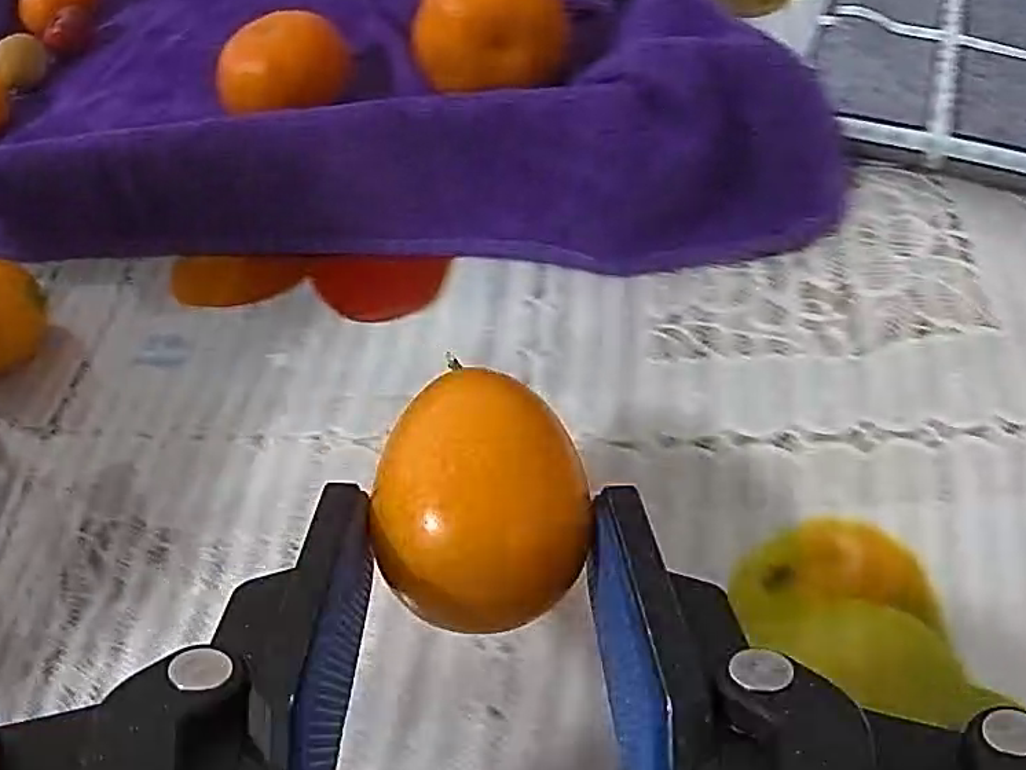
For my lab report, what is the width of the orange at column 482, row 514? Answer in a sentence.
I'd say 3.4 cm.

the depth at the purple towel at column 688, row 143? Tell me briefly.
Somewhere near 17.7 cm.

